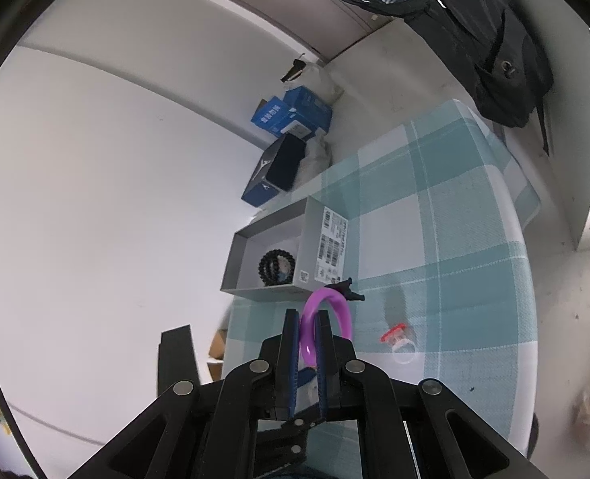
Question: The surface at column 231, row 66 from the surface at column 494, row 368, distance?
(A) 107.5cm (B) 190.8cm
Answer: B

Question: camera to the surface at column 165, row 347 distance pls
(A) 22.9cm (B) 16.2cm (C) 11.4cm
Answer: B

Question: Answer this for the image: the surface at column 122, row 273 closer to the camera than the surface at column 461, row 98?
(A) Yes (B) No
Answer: B

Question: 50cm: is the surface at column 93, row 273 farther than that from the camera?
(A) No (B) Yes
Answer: B

